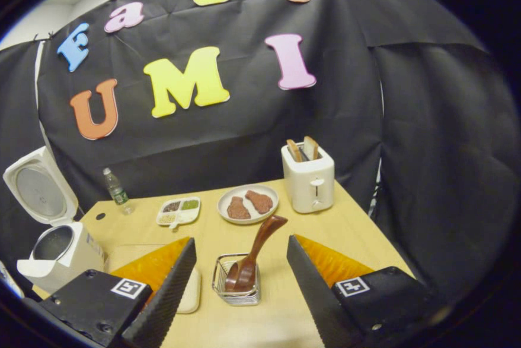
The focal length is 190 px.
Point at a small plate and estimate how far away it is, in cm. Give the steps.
Pixel: (239, 192)
Edges: (217, 209), (278, 199)
Size in pixels = sqrt((278 - 217)^2 + (209 - 199)^2) = 62 px
Physical size: about 20.5 cm
Depth = focal length * physical size / size in pixels = 190 * 20.5 / 62 = 62.8 cm
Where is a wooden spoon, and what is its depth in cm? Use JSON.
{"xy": [241, 276], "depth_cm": 27.7}
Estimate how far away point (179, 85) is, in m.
0.744
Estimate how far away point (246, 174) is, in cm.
87.2
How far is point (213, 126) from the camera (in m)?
0.800
